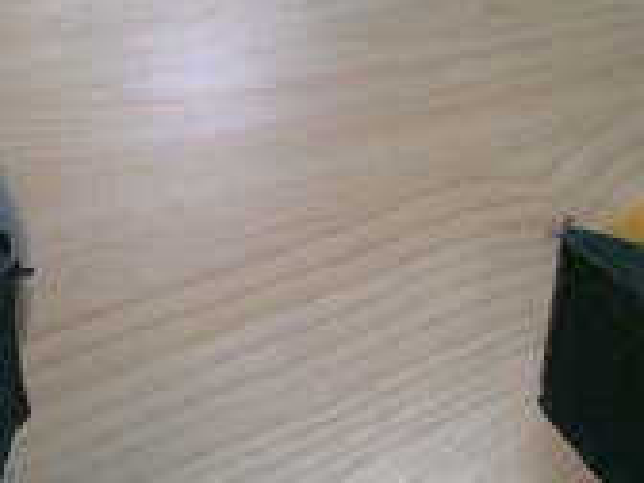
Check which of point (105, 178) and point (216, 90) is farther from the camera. Looks like point (216, 90).
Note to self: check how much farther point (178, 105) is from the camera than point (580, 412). Estimated 226 mm.
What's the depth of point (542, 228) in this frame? About 324 mm from the camera.
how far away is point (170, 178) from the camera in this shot About 295 mm.
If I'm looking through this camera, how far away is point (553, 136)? About 369 mm from the camera.
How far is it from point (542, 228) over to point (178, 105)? Around 146 mm, point to point.
